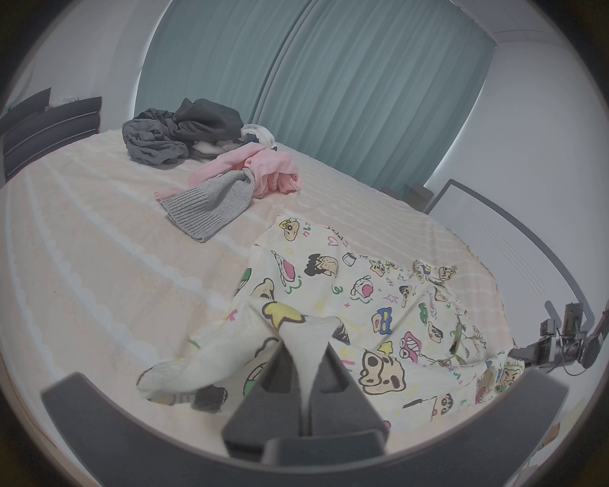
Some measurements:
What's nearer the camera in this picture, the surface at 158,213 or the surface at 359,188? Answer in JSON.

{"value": "surface at 158,213"}

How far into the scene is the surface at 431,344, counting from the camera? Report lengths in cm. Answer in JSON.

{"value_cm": 19.9}

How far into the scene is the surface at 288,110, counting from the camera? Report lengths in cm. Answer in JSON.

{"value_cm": 113.2}

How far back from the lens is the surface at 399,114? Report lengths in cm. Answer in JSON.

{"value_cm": 105.2}

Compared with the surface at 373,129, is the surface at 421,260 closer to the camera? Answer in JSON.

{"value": true}

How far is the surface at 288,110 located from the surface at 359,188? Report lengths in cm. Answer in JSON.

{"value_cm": 91.7}

